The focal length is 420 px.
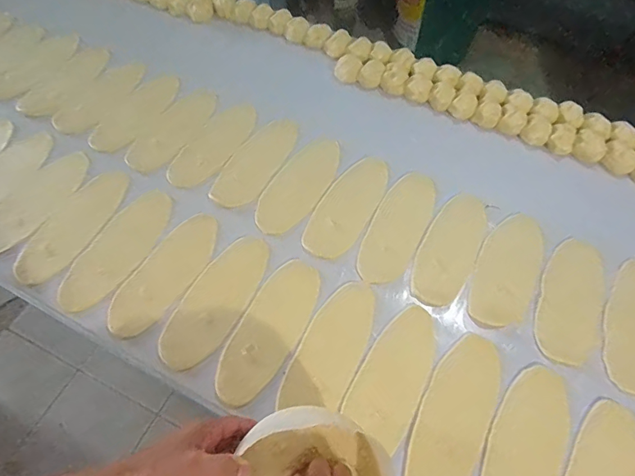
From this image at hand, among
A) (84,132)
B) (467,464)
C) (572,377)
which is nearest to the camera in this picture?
(467,464)

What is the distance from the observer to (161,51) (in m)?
1.04

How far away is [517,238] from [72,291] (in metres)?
0.70

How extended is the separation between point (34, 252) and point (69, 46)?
1.723ft

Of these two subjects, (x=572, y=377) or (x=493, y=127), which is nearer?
(x=572, y=377)

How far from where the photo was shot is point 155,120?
2.685 feet

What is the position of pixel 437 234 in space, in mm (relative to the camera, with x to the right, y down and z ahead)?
(200, -6, 704)

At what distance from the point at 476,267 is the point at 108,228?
60.3 centimetres

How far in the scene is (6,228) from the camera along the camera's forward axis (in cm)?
69.2

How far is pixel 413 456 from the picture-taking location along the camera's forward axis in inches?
21.00

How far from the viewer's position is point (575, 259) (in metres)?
0.66

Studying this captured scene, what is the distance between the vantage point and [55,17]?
1038 mm

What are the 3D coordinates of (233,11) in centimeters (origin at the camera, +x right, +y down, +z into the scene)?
(-19.6, -53.0, 98.9)

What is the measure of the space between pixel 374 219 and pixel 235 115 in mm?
361

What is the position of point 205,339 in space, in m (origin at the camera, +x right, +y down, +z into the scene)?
(-0.161, 0.148, 0.611)

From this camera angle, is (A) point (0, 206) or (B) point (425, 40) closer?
(A) point (0, 206)

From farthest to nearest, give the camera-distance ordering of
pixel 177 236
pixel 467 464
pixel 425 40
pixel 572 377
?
1. pixel 425 40
2. pixel 177 236
3. pixel 572 377
4. pixel 467 464

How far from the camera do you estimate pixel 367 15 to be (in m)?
2.10

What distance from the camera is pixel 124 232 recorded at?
0.70 m

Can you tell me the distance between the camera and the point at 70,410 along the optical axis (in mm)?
1335

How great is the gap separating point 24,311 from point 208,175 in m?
1.17

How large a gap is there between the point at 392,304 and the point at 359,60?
20.68 inches

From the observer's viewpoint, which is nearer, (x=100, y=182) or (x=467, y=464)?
(x=467, y=464)
